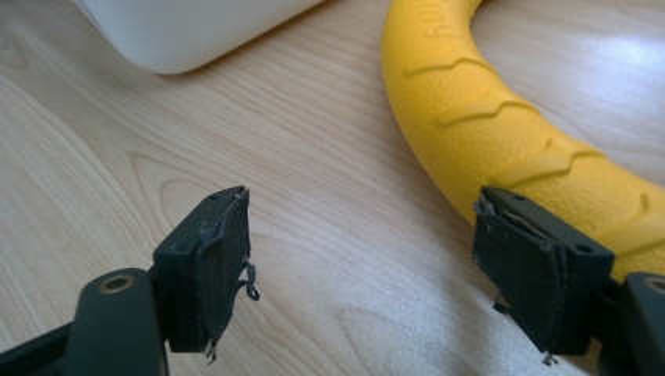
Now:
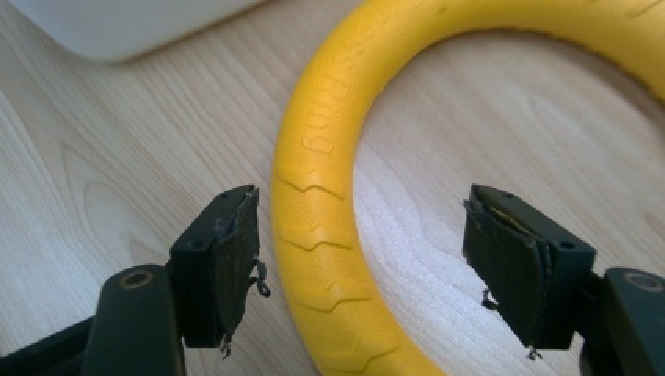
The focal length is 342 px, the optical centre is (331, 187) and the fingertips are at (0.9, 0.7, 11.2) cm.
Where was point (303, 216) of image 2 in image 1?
[463, 88]
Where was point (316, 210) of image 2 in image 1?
[475, 79]
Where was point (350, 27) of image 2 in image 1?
out of view
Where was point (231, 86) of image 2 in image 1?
[305, 70]
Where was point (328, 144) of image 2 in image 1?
[454, 31]
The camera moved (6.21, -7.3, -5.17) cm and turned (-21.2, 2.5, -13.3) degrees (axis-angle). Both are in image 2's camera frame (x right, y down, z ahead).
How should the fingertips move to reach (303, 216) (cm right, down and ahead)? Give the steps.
Match in image 1: (463, 88)
Lens distortion: small
Corrected for the turn = (463, 88) rotated by (21.2, -2.5, 13.3) degrees = (507, -28)
Shift in y = -28 − 216 = -244 px
Pixels from centre = -28 − 187 = -215 px
Depth = (focal length × move down − pixels from centre × move ahead) ÷ shift = (342 × (-7.3) − (-215) × (-5.17)) ÷ (-244) = (-2496.6 − 1111.55) ÷ (-244) = -3608.15 ÷ (-244) = 14.8 cm
Right of the camera = (x − centre x) × depth ÷ focal length = (303 − 331) × 14.8 ÷ 342 = -1.2 cm
Down from the camera = (y − centre y) × depth ÷ focal length = (216 − 187) × 14.8 ÷ 342 = 1.3 cm
From the fingertips = (right, down, depth) − fingertips = (-1.2, 1.3, 14.8) − (0.9, 0.7, 11.2) = (-2.1, 0.6, 3.6) cm
Between the fingers? no
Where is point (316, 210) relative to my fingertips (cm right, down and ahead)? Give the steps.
Match in image 1: (475, 79)
Lens distortion: small
Corrected for the turn = (475, 79) rotated by (21.2, -2.5, 13.3) degrees = (524, -36)
Shift in y = -36 − 210 = -246 px
Pixels from centre = -36 − 187 = -223 px
Depth = (focal length × move down − pixels from centre × move ahead) ÷ shift = (342 × (-7.3) − (-223) × (-5.17)) ÷ (-246) = (-2496.6 − 1152.91) ÷ (-246) = -3649.51 ÷ (-246) = 14.8 cm
Right of the camera = (x − centre x) × depth ÷ focal length = (316 − 331) × 14.8 ÷ 342 = -0.6 cm
Down from the camera = (y − centre y) × depth ÷ focal length = (210 − 187) × 14.8 ÷ 342 = 1.0 cm
From the fingertips = (right, down, depth) − fingertips = (-0.6, 1.0, 14.8) − (0.9, 0.7, 11.2) = (-1.5, 0.3, 3.6) cm
Between the fingers? no
